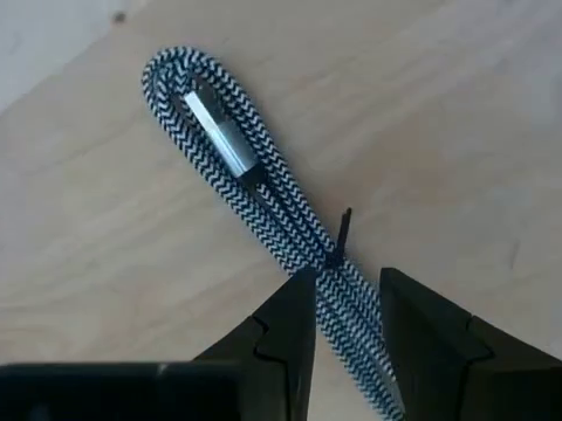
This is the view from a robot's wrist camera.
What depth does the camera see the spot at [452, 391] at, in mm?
60 mm
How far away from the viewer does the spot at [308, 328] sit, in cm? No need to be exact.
8 cm
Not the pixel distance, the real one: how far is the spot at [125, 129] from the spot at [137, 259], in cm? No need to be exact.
5 cm
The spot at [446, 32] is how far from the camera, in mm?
107 mm
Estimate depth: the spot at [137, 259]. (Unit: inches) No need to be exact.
6 in
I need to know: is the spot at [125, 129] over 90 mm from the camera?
yes
